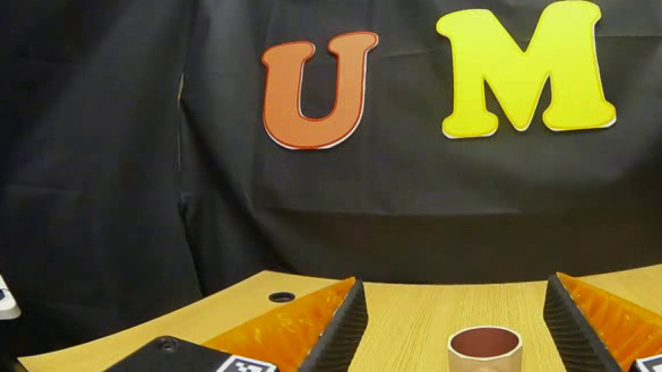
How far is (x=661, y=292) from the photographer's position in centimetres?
38.1

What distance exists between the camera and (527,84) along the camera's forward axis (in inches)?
22.29

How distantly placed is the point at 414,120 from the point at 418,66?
126 mm

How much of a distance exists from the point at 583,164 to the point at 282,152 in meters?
0.626

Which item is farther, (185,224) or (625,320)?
(185,224)

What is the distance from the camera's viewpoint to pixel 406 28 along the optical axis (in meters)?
0.667

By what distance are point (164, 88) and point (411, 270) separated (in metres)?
0.753

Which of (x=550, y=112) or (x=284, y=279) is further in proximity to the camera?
(x=284, y=279)

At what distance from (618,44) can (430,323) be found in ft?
2.201

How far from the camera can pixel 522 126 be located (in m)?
0.583

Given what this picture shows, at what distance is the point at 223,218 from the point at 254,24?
1.789 ft

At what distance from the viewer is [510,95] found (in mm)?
582

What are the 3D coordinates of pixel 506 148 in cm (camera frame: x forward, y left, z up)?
(59.9, -31.7, 7.4)

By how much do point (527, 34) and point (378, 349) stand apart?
67.1 cm

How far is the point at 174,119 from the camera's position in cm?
85.3

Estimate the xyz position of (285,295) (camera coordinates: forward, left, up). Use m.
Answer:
(0.672, 0.100, -0.238)

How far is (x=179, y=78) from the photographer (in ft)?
2.792

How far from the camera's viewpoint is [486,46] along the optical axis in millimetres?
590

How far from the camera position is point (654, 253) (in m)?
0.494

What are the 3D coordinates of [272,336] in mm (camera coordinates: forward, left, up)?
(109, 23, -55)

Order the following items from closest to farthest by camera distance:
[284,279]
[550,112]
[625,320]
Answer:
[625,320], [550,112], [284,279]

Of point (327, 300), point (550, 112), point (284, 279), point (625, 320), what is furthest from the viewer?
point (284, 279)

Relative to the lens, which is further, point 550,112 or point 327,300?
point 550,112
